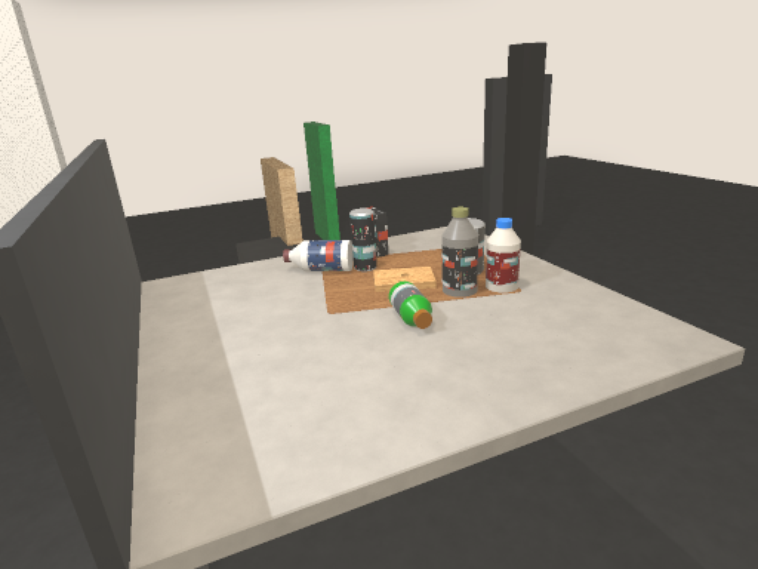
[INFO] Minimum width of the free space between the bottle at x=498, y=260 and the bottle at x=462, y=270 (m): 0.019 metres
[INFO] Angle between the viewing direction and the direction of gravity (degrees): 67 degrees
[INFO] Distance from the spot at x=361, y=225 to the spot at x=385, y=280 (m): 0.139 metres
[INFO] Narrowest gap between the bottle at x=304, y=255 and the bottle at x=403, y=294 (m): 0.210 metres
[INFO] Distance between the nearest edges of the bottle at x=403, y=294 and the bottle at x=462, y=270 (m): 0.076 metres
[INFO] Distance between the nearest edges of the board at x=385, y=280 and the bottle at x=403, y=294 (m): 0.080 metres
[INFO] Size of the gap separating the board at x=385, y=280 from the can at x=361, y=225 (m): 0.035 metres
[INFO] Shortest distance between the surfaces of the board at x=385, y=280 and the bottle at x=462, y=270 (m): 0.014 metres
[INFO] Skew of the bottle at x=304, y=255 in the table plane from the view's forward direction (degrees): 81 degrees
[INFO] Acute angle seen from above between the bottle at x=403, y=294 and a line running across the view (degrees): 74 degrees
